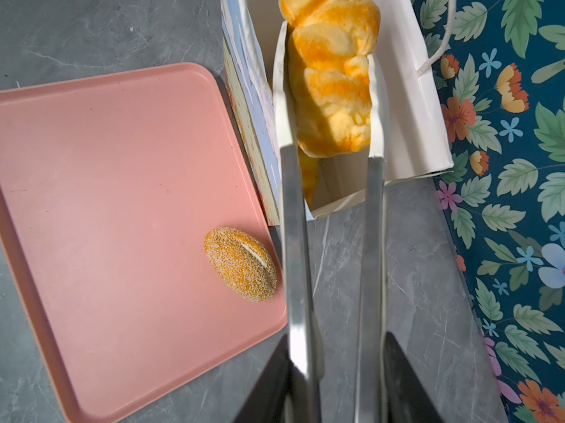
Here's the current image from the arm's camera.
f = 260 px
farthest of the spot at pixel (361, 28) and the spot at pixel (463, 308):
The spot at pixel (463, 308)
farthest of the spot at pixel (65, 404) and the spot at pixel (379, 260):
The spot at pixel (65, 404)
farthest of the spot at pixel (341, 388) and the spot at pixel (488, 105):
The spot at pixel (341, 388)
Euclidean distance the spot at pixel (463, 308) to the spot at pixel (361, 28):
52.7 cm
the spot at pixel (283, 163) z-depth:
9.5 cm
